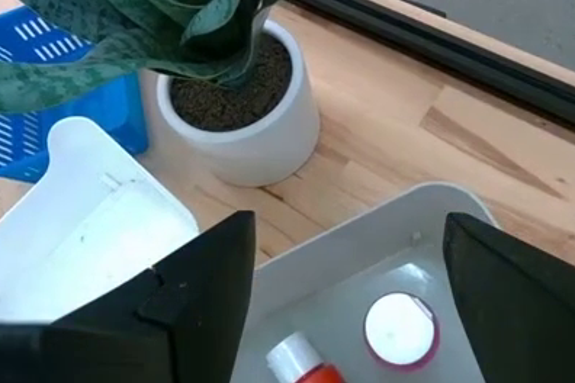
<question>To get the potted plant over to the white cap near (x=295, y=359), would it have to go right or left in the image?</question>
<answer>right</answer>
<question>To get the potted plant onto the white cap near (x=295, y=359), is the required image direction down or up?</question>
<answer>down</answer>
